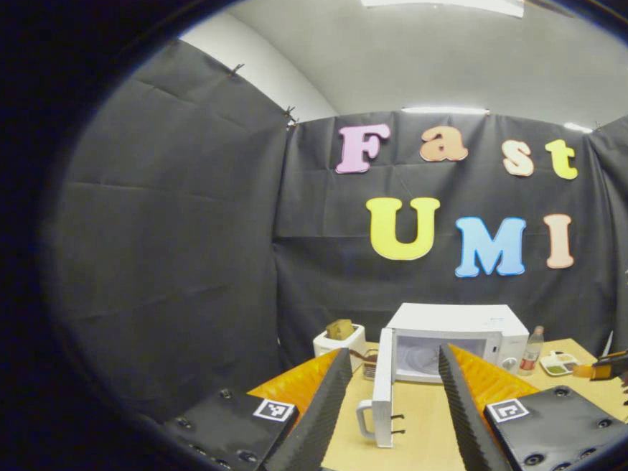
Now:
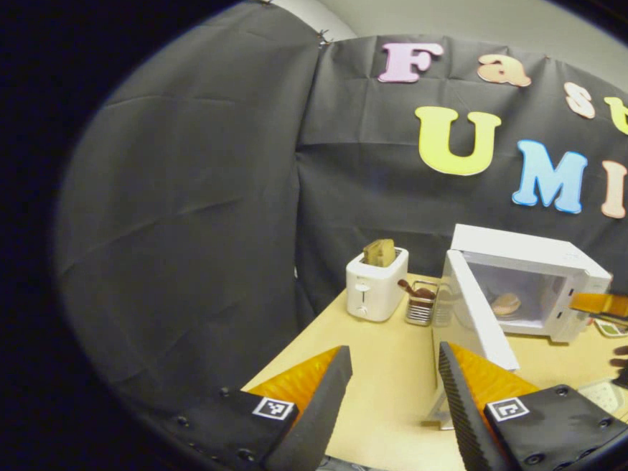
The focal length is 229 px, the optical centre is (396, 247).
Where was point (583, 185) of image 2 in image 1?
[523, 246]
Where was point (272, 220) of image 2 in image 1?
[256, 301]
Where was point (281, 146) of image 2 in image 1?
[260, 237]
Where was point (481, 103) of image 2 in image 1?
[422, 186]
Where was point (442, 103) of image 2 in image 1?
[389, 192]
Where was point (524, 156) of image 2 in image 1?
[462, 233]
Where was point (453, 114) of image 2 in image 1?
[397, 203]
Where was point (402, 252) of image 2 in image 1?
[359, 328]
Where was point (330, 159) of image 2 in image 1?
[300, 250]
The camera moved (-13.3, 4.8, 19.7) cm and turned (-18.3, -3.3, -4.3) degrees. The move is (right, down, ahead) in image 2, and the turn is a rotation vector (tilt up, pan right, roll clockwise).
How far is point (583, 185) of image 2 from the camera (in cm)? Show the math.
Same point in image 1: (523, 246)
Lens distortion: too large to triangulate
Depth ≈ 75.1 cm
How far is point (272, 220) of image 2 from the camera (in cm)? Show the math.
Same point in image 1: (256, 301)
Lens distortion: too large to triangulate
Depth ≈ 77.3 cm
